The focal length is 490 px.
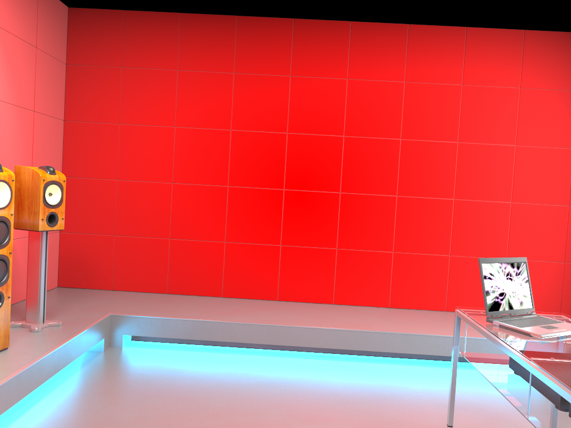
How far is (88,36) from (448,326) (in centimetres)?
392

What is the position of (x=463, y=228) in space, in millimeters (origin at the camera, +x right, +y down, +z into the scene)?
(1571, 125, 4361)

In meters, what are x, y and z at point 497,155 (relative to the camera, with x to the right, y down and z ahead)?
(1.86, -0.51, 4.33)

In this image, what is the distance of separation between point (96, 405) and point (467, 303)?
3.14 metres

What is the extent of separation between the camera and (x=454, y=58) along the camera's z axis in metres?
4.30

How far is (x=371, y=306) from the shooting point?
4.41m

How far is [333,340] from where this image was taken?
143 inches

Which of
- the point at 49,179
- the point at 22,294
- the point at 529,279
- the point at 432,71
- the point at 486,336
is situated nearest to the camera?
the point at 486,336

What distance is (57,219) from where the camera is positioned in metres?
3.23

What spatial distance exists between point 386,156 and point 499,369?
7.99 feet

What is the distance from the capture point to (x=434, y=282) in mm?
4390

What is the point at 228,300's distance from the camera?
14.2 ft

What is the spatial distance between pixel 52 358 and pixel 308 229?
7.56 feet

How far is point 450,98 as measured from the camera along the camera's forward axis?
432 centimetres

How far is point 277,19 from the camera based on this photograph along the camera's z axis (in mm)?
4329

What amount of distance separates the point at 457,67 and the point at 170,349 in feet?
11.0

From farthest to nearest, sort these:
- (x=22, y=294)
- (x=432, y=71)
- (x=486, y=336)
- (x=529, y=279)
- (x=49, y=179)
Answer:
(x=432, y=71) > (x=22, y=294) > (x=49, y=179) > (x=529, y=279) > (x=486, y=336)

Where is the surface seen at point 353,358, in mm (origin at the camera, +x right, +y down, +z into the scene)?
(517, 1095, 3741)

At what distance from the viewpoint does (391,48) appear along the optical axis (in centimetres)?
432

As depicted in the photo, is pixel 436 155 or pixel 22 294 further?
pixel 436 155

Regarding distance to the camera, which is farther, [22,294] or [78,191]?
[78,191]

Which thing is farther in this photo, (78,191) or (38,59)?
(78,191)

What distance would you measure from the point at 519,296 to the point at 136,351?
2.61 metres
